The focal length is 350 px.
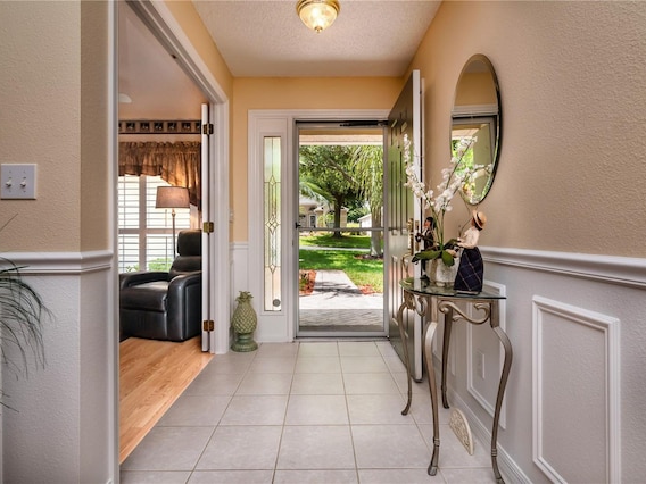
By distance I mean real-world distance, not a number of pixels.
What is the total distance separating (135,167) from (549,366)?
5252mm

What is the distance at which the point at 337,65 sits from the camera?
315 centimetres

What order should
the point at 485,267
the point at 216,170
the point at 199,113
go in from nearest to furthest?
1. the point at 485,267
2. the point at 216,170
3. the point at 199,113

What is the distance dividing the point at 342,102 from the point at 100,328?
2.81 m

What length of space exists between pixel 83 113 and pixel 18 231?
451mm

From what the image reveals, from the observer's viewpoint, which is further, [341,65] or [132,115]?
[132,115]

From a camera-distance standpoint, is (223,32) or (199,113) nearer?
(223,32)

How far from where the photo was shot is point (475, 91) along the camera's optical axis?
5.67 ft

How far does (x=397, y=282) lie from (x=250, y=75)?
236 cm

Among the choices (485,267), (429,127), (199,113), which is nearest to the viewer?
(485,267)

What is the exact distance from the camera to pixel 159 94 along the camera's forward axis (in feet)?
13.2

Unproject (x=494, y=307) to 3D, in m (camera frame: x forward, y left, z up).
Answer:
(1.40, -0.69, -0.26)

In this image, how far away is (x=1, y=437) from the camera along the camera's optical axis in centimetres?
120

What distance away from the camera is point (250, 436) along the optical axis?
1759 millimetres

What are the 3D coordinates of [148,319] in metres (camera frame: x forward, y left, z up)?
(3.43, 1.66, -0.74)

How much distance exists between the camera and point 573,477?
1056mm

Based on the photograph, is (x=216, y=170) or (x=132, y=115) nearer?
(x=216, y=170)

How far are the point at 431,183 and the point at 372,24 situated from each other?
124 cm

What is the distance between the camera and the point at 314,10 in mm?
2065

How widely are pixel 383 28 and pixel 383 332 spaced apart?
2686mm

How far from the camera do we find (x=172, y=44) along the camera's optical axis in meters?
2.08

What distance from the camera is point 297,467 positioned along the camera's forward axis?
4.98 ft

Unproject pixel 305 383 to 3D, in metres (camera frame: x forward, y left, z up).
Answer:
(2.40, 0.12, -0.96)
